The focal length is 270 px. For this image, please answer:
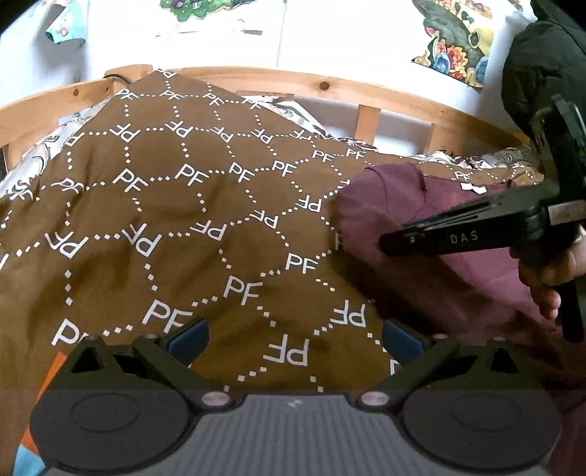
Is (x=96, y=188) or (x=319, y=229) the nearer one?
(x=96, y=188)

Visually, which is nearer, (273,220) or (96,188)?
(96,188)

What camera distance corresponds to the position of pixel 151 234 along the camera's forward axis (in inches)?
8.29

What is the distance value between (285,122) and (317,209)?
0.191 m

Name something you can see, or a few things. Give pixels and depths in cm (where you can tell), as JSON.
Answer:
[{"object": "curved wooden bed rail", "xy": [330, 86], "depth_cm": 47.7}, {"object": "maroon garment", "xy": [432, 278]}, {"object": "brown blanket", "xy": [176, 220], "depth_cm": 23.9}]

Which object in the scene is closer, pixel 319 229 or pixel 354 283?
pixel 354 283

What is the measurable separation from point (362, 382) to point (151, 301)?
17.0 centimetres

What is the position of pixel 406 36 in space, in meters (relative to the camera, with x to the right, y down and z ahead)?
(0.261, -0.512, 0.445)

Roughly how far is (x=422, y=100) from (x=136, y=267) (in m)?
0.618

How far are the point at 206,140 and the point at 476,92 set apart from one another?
2.283ft

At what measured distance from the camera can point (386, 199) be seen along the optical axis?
0.344 m

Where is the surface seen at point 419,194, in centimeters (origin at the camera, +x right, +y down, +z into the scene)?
(17.9, -8.6, 36.0)

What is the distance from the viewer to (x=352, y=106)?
51.3 cm

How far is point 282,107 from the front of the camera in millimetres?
484

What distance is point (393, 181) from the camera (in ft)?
1.169

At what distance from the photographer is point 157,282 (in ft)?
0.639

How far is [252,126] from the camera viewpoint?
39.0cm

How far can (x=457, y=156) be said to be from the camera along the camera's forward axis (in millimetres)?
530
